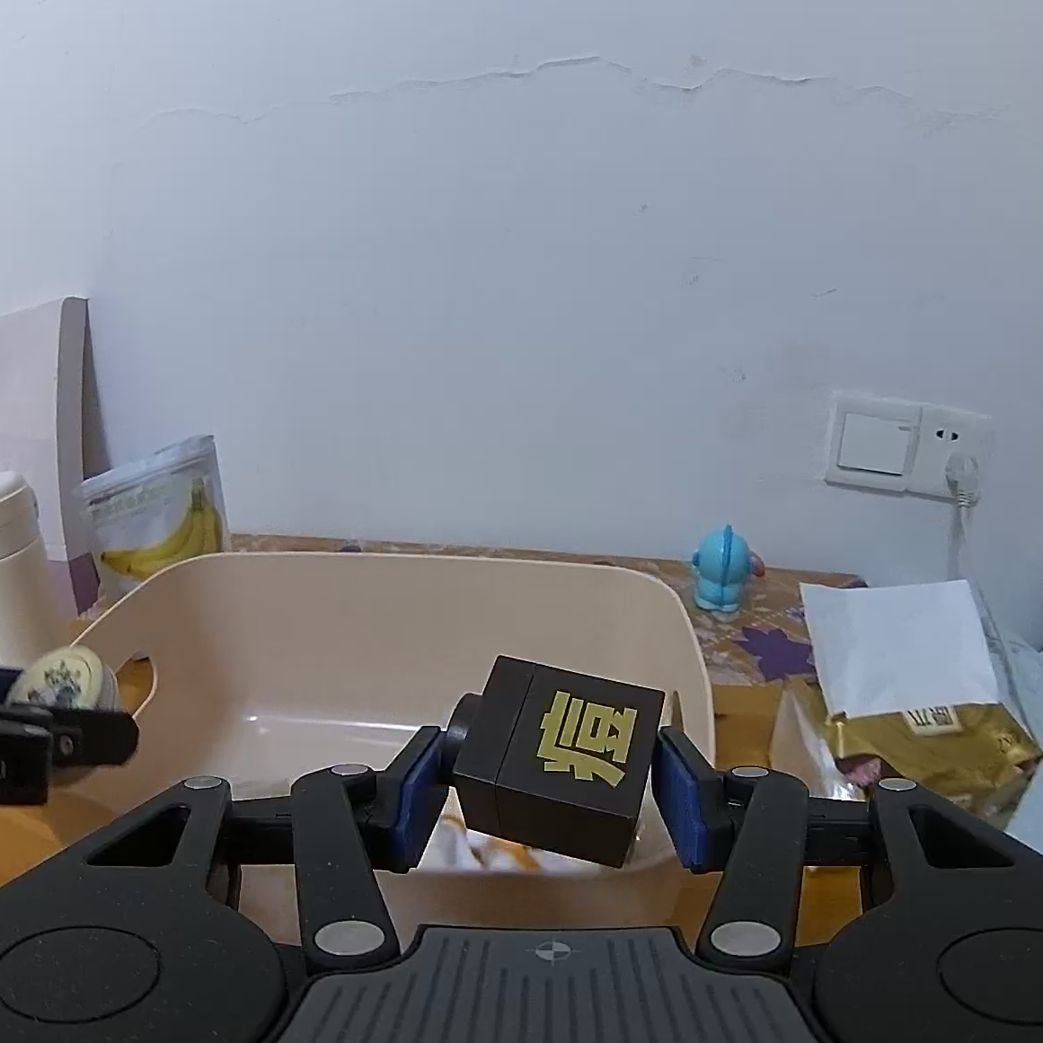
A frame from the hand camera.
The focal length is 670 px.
Query: If someone looks at this photo as it is, which side, right or left, should they search for the blue figurine?
Result: right
Query: Suppose the robot wants the blue figurine dead centre in its view. Should it rotate the camera left or right?
Result: right
Query: Is the claim 'the beige plastic bin @ (290,663) is not on the left side of the photo' correct?
Result: no
